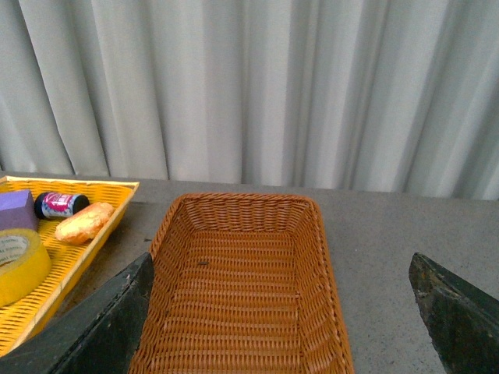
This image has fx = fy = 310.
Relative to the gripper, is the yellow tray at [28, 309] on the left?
Yep.
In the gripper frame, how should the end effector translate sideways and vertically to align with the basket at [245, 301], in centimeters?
left 1.5, then down 26.1
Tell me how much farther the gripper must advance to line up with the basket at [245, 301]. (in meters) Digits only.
0.204
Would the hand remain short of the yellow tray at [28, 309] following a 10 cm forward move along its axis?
Yep.
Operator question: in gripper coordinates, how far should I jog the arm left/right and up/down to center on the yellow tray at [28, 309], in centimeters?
left 30.0, then down 26.8
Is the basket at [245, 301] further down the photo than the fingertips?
Yep.
